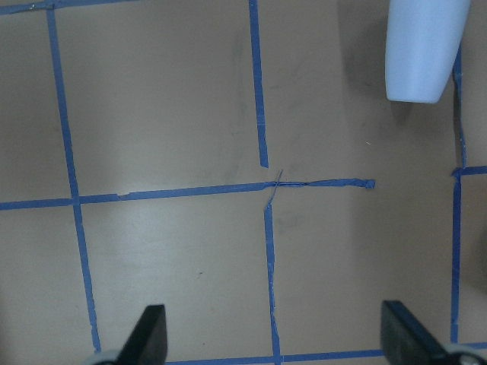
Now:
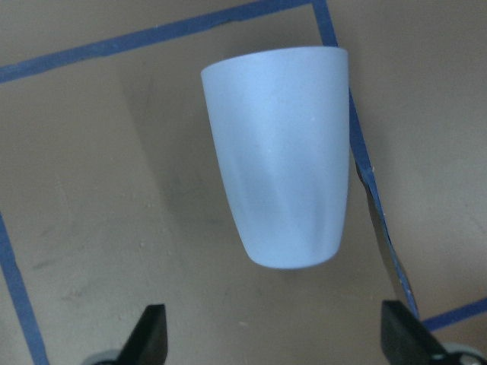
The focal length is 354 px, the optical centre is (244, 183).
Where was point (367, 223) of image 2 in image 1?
[450, 104]
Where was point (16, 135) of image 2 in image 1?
[277, 15]
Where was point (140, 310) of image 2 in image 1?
[317, 123]
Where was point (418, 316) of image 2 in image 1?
[465, 164]
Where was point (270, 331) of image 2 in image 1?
[381, 151]
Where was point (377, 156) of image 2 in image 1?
[466, 67]
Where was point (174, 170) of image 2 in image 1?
[353, 51]
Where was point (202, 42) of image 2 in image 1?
out of view
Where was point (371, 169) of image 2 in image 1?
[460, 74]
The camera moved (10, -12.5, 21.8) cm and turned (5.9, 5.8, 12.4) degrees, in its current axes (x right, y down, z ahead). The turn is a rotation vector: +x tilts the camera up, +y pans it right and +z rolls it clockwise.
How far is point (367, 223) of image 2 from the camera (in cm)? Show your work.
Match in image 1: (450, 104)
Lens distortion: small
Without the rotation = (450, 104) rotated by (-5.9, -5.8, -12.4) degrees = (385, 109)
Parallax in y = 109 - 223 = -114 px
Pixels from centre = 109 - 183 = -74 px
Depth = (focal length · move down - pixels from centre · move ahead) / parallax = (354 · (-12.5) - (-74) · 21.8) / (-114) = (-4425 - (-1613.2)) / (-114) = -2811.8 / (-114) = 24.7 cm
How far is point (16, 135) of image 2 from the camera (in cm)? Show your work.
Match in image 1: (277, 15)
Lens distortion: small
Without the rotation = (277, 15) rotated by (-5.9, -5.8, -12.4) degrees = (209, 58)
Parallax in x = 209 - 16 = 193 px
Pixels from centre = 209 - 244 = -35 px
Depth = (focal length · move right - pixels from centre · move ahead) / parallax = (354 · 10 - (-35) · 21.8) / 193 = (3540 - (-763)) / 193 = 4303 / 193 = 22.3 cm
